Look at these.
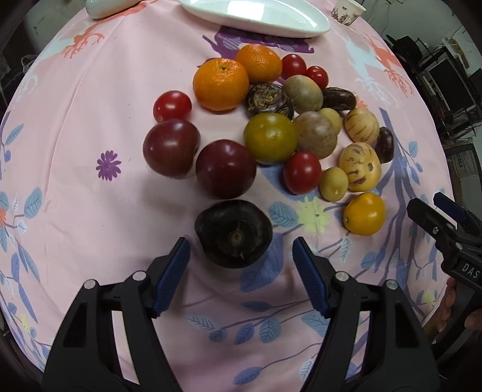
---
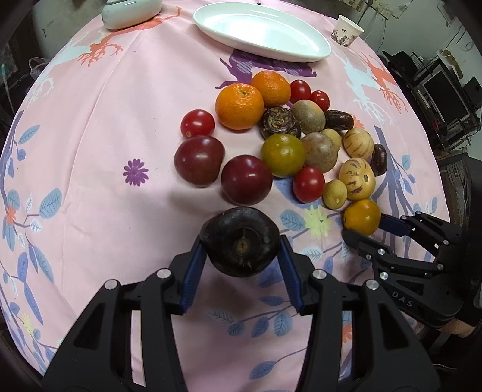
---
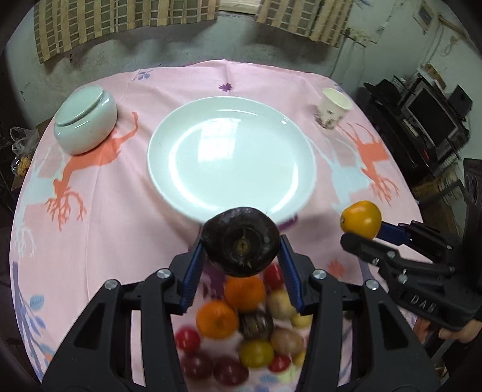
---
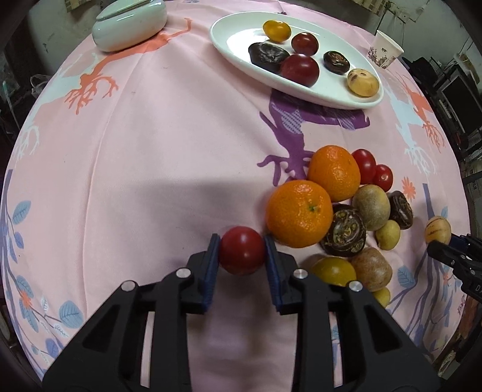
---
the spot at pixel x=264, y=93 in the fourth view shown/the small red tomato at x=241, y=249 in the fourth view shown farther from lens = spot at pixel x=264, y=93 in the fourth view shown
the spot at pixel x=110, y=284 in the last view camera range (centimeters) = 10.4
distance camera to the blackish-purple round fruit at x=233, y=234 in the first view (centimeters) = 10.9
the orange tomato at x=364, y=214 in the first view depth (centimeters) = 12.6
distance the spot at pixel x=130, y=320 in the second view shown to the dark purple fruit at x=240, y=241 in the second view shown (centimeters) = 7.5
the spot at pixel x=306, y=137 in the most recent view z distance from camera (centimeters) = 16.2
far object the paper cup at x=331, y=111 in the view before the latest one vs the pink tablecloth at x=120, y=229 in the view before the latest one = paper cup
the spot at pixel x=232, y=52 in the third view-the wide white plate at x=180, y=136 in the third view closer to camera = wide white plate at x=180, y=136 in the third view
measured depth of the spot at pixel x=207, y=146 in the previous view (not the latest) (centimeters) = 28.9
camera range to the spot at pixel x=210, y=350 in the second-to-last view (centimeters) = 15.8
